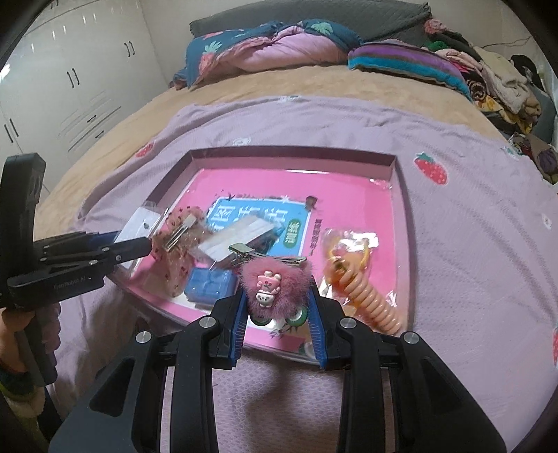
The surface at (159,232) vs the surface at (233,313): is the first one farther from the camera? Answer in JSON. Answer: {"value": true}
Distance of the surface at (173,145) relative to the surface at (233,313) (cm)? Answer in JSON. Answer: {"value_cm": 43.7}
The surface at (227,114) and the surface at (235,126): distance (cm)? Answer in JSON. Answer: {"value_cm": 8.9}
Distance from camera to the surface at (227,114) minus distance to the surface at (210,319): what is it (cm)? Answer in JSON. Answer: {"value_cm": 37.1}
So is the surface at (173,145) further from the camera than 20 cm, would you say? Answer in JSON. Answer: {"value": true}
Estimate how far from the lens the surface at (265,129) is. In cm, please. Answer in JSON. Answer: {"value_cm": 36.8}
